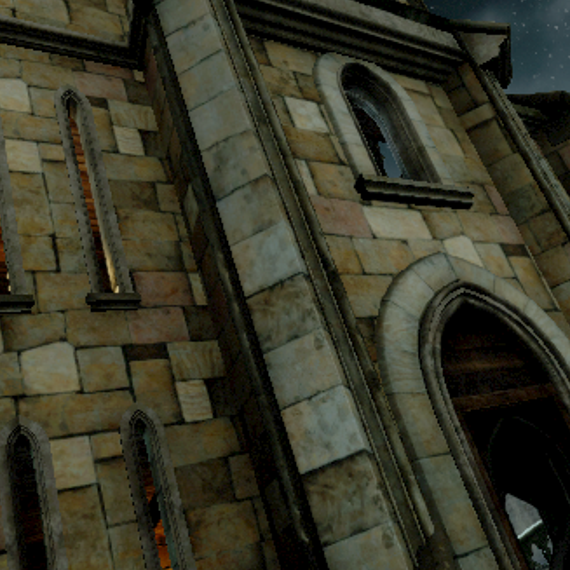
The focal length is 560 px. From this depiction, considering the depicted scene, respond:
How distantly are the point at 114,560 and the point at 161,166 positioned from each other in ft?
15.5

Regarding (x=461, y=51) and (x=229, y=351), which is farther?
(x=461, y=51)

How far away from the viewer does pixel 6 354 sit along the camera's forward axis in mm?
5487

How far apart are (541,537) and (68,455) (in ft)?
38.3

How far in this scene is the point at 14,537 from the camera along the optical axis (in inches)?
178

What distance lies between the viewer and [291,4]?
6.73 meters

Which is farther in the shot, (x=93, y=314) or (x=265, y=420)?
(x=93, y=314)

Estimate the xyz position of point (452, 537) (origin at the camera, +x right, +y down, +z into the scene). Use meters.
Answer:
(1.19, 1.82, 3.66)

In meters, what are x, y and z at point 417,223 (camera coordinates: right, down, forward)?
(1.39, -0.61, 5.79)

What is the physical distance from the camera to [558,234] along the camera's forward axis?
6230 millimetres

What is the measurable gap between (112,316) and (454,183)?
13.0 ft

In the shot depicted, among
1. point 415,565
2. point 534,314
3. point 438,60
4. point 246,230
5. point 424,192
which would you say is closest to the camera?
point 415,565

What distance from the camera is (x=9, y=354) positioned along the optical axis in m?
5.50

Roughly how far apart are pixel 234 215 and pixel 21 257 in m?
2.67

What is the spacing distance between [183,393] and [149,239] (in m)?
1.95

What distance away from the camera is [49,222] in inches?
257

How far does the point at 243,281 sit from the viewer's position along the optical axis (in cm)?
429

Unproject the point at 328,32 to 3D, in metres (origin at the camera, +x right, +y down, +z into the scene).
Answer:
(0.57, -2.85, 7.00)

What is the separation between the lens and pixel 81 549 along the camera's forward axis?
4632mm

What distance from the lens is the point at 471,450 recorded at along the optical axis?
168 inches

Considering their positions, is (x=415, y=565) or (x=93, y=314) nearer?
(x=415, y=565)

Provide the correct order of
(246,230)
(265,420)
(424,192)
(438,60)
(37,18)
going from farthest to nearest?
1. (37,18)
2. (438,60)
3. (424,192)
4. (246,230)
5. (265,420)

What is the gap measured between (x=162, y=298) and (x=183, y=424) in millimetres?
1483
